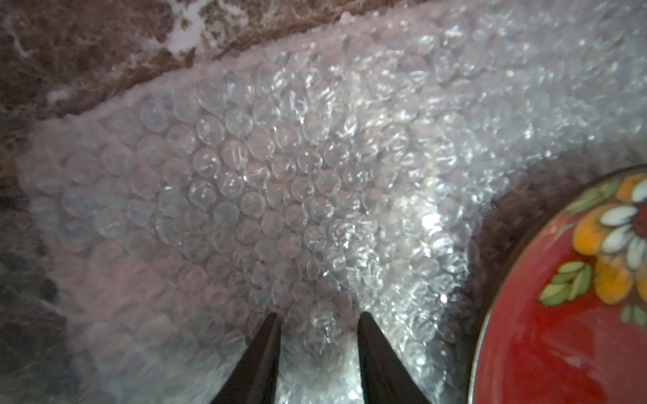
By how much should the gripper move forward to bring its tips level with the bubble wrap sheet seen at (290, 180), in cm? It's 2.6 cm.
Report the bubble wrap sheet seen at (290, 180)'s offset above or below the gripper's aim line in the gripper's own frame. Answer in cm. It's 5.0 cm up in the gripper's frame.
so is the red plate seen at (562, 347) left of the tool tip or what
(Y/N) N
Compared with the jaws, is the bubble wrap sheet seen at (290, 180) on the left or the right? The answer is left.
